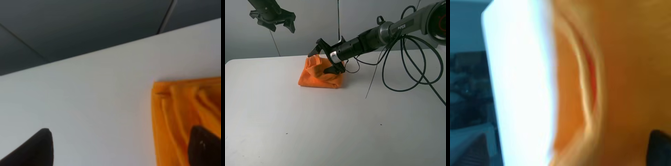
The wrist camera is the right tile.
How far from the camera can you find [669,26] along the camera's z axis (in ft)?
0.396

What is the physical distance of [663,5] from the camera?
122 millimetres

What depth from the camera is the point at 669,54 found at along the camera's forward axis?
125mm
